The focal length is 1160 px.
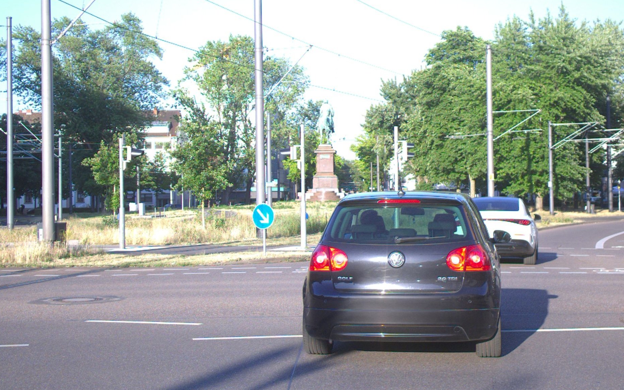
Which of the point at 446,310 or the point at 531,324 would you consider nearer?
the point at 446,310

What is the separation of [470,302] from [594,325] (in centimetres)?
403

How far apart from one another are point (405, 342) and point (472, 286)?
2.29 feet

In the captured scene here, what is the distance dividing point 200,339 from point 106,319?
2.48m

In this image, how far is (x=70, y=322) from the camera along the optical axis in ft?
44.5

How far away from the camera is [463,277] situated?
927 cm

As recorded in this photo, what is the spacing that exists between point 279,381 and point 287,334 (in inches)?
115

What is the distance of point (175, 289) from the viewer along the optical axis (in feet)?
59.0

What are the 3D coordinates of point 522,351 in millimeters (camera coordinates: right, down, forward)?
(1937, 1432, 10657)

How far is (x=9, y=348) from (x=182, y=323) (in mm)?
2430

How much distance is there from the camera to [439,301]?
923 cm

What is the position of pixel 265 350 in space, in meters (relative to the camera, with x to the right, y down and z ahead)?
(-0.43, 1.43, 10.71)

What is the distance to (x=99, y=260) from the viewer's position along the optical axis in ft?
90.4

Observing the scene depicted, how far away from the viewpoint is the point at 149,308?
1499 cm

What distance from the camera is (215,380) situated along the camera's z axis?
9.19m

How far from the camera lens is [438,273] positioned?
9.21m

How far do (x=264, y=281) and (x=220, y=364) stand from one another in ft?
31.6

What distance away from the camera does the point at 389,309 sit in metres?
9.31

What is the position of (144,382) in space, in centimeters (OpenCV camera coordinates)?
(-131, 146, 906)

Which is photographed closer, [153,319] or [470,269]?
[470,269]

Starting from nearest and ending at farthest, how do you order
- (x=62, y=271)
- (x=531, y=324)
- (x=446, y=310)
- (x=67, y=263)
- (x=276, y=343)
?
(x=446, y=310), (x=276, y=343), (x=531, y=324), (x=62, y=271), (x=67, y=263)

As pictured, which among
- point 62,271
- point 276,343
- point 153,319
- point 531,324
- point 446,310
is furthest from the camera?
point 62,271

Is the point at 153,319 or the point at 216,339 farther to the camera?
the point at 153,319
